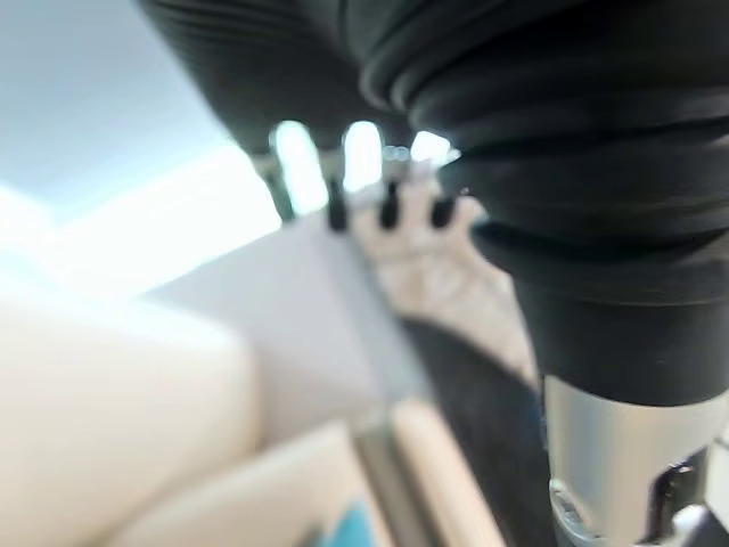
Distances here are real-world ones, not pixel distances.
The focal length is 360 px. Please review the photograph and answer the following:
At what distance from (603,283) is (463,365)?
0.158 metres

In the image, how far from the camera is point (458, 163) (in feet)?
0.217

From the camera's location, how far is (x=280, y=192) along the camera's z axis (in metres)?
0.123

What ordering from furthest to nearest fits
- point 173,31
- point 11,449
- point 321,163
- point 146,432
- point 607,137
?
point 146,432 → point 11,449 → point 321,163 → point 173,31 → point 607,137

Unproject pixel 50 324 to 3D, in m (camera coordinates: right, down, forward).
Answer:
(-0.156, 0.015, 0.173)

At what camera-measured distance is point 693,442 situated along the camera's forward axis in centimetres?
8.4

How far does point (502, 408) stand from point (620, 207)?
16.8cm

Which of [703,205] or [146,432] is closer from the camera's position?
[703,205]

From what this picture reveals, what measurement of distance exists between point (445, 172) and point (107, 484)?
0.687 ft

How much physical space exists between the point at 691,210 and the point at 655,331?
2.6cm

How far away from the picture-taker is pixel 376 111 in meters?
0.096

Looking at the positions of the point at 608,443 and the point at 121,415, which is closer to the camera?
the point at 608,443

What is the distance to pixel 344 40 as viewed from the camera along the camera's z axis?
66mm

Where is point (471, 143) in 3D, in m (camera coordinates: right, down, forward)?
(0.018, -0.027, 0.064)

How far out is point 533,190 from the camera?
6.0 cm

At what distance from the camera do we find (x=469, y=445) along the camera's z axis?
206 mm

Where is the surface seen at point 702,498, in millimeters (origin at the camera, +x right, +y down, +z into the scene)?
(85, 53, 91)

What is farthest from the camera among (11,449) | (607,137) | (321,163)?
(11,449)

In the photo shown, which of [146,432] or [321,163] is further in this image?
[146,432]

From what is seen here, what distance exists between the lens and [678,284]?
60mm

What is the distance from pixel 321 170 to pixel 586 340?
87mm

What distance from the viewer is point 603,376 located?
8.2 cm

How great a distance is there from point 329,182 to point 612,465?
0.370 feet
